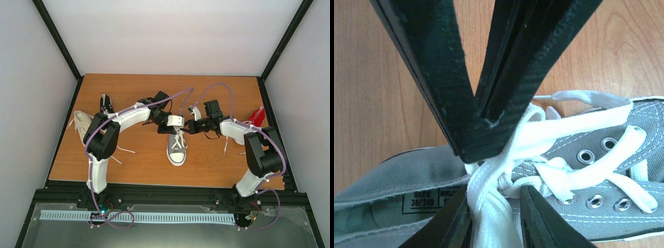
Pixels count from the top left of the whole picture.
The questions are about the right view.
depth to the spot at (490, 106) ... 65mm
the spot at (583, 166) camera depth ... 115mm
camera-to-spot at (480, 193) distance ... 81mm
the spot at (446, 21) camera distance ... 36mm
